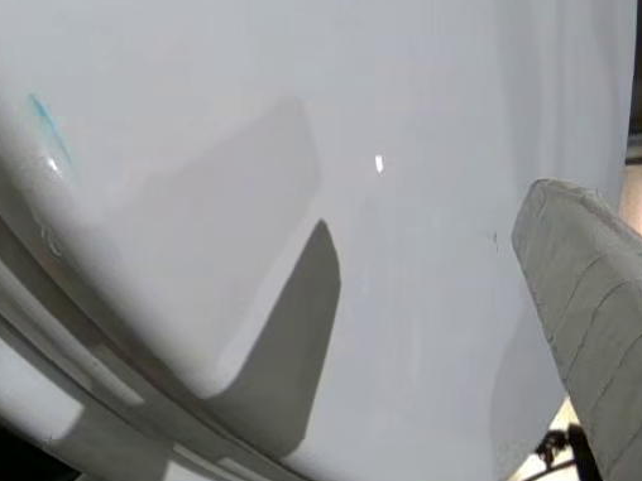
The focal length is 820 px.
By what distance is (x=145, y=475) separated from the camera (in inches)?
6.37

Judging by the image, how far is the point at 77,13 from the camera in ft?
0.340

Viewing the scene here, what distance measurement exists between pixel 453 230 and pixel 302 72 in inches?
2.96

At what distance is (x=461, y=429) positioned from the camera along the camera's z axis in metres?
0.219

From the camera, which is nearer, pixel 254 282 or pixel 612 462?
pixel 612 462

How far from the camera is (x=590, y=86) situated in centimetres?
28.8

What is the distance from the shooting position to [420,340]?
19.8 centimetres

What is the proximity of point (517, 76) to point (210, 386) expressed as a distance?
14.1cm

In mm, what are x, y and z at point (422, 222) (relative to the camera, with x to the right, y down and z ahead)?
(21, -4, 192)

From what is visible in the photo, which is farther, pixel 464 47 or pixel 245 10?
pixel 464 47

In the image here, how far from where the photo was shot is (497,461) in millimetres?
239

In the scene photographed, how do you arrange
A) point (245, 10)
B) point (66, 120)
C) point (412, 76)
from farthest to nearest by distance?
point (412, 76)
point (245, 10)
point (66, 120)

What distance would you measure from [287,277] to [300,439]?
0.107ft

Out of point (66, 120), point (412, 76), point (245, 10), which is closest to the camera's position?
point (66, 120)

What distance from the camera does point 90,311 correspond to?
4.79 inches

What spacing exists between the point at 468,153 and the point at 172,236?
0.108m

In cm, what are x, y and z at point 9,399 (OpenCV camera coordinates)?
(-5.5, 2.8, 13.7)

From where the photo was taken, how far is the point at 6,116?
0.096 meters

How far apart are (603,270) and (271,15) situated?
64 mm

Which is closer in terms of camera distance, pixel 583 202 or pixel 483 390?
pixel 583 202

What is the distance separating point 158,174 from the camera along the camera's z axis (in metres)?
0.118

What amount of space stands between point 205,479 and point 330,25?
95 millimetres

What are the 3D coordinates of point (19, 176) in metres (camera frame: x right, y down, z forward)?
(-0.039, -0.009, 0.101)
